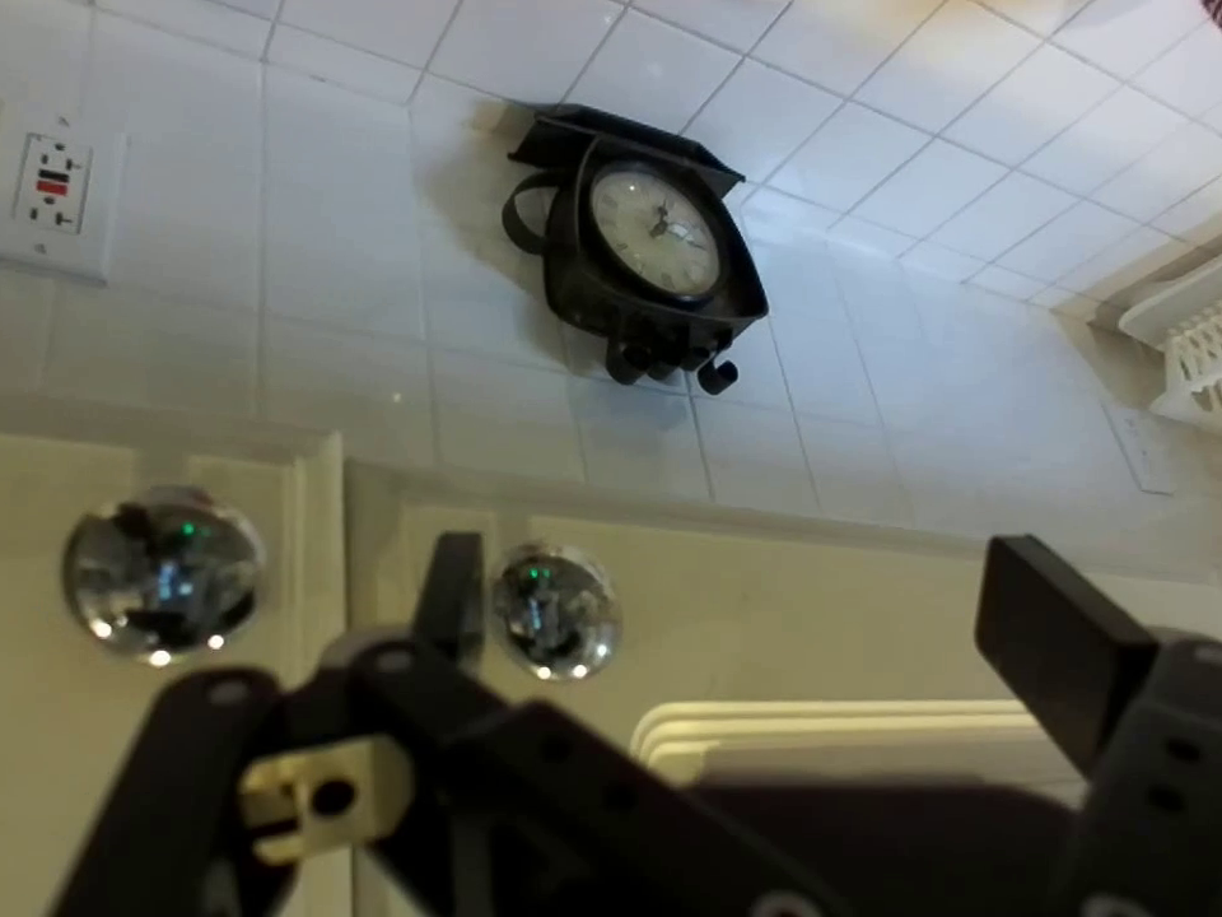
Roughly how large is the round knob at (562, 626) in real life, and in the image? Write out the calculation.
Physical span ~ 3.1 cm
Edge pixels: (532, 543), (581, 678)
Apparent span = sqrt((581 - 532)**2 + (678 - 543)**2) = 144 px
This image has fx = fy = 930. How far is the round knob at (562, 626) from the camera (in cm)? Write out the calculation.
Depth = focal length * physical span / apparent span = 930 * 3.1 / 144 = 20.0 cm
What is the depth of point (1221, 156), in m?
0.898
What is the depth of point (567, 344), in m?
0.682
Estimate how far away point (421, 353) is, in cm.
61.0
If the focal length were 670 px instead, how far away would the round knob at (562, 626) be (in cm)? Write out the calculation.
Depth = focal length * physical span / apparent span = 670 * 3.1 / 144 = 14.4 cm
